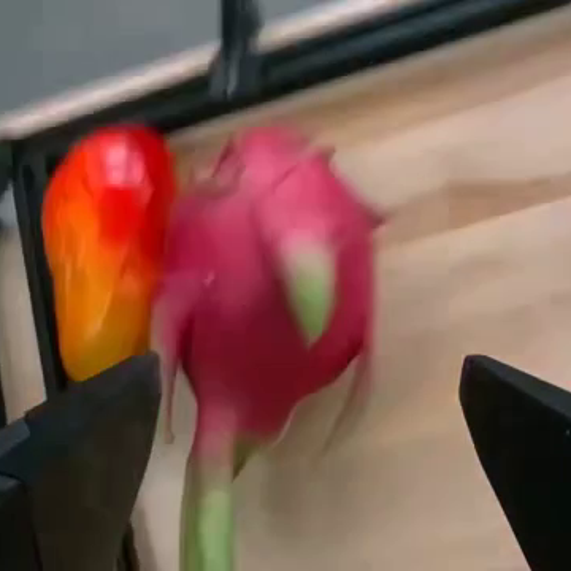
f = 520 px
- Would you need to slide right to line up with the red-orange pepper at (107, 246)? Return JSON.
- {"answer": false}
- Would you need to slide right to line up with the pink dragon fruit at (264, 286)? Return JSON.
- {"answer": false}
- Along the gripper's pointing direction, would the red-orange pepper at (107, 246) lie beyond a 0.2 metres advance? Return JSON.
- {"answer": false}
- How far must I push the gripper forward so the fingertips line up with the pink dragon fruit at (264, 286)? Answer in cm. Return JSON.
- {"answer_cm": 7.5}
